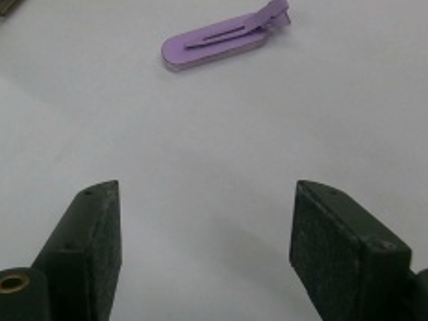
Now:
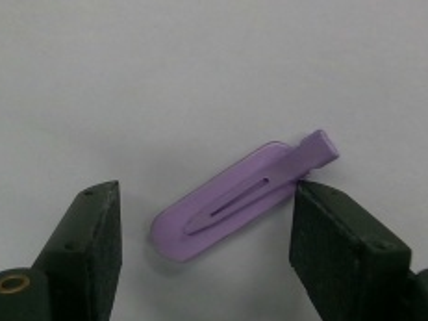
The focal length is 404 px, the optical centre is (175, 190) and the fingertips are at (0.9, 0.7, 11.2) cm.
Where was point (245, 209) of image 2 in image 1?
[229, 41]
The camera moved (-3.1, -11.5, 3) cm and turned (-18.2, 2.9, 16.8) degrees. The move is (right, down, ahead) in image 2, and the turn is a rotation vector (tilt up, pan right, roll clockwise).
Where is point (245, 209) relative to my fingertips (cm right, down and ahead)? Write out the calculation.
Match in image 1: (229, 41)
Lens distortion: small
Corrected for the turn = (229, 41) rotated by (18.2, -2.9, -16.8) degrees = (142, -137)
Disparity in y = -137 - 209 = -346 px
Pixels from centre = -137 - 190 = -327 px
Depth = (focal length * move down - pixels from centre * move ahead) / disparity = (404 * (-11.5) - (-327) * 3) / (-346) = (-4646 - (-981)) / (-346) = -3665 / (-346) = 10.6 cm
Right of the camera = (x - centre x) * depth / focal length = (245 - 175) * 10.6 / 404 = 1.8 cm
Down from the camera = (y - centre y) * depth / focal length = (209 - 190) * 10.6 / 404 = 0.5 cm
Offset = (right, down, depth) - fingertips = (1.8, 0.5, 10.6) - (0.9, 0.7, 11.2) = (0.9, -0.2, -0.6) cm
Is that point where the fingertips would close? yes
